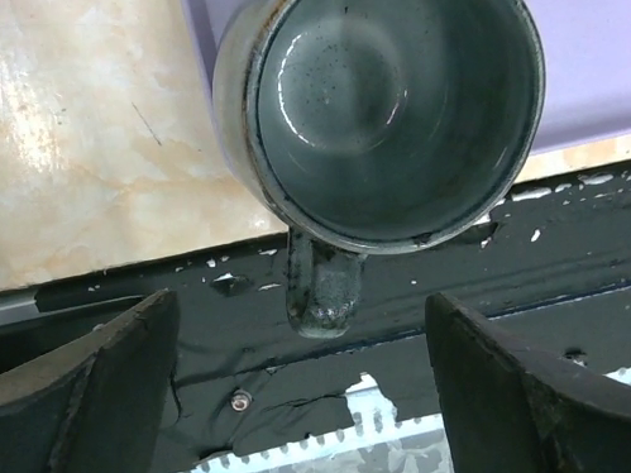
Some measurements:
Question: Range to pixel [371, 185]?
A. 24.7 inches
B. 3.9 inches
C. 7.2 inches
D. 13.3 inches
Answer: C

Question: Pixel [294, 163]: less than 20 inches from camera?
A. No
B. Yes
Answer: B

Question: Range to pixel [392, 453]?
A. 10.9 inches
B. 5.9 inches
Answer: A

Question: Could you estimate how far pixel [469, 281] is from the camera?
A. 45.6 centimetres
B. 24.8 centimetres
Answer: B

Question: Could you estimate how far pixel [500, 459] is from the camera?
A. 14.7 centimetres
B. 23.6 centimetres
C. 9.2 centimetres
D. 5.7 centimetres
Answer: C

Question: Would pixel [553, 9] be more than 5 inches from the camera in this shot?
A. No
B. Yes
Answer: B

